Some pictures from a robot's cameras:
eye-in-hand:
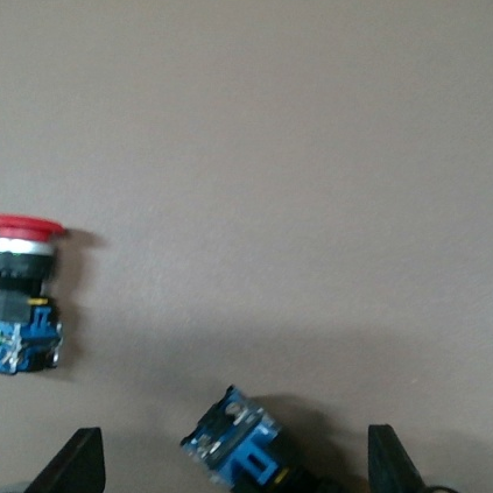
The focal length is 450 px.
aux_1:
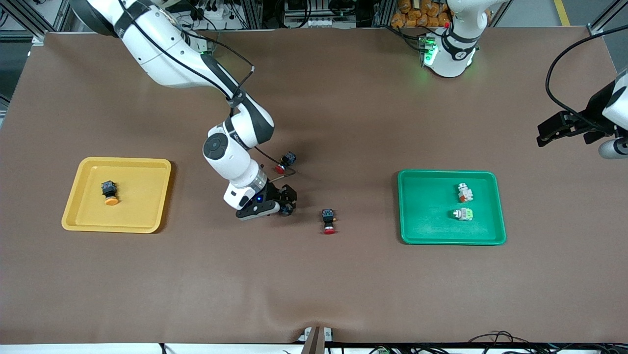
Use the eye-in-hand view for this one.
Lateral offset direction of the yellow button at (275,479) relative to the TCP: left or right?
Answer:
Right.
